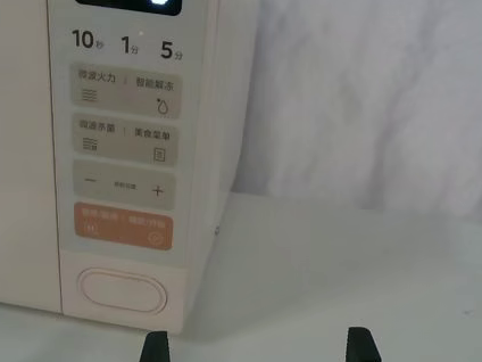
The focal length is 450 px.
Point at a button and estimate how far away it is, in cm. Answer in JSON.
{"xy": [121, 289], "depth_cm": 27.8}
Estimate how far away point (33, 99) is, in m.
0.23
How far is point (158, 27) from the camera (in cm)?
21.3
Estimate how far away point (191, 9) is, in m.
0.21
